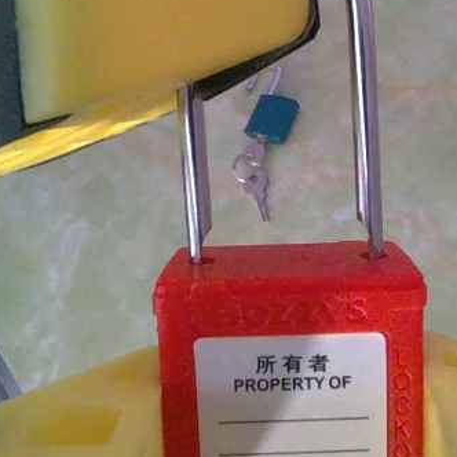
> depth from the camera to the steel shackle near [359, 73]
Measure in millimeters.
Roughly 80 millimeters.
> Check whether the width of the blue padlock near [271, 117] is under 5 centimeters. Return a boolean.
true
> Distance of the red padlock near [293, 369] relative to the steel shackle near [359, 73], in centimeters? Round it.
4 centimeters
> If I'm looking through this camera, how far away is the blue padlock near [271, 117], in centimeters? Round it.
29 centimeters from the camera.
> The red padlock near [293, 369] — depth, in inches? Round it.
3 inches, roughly.
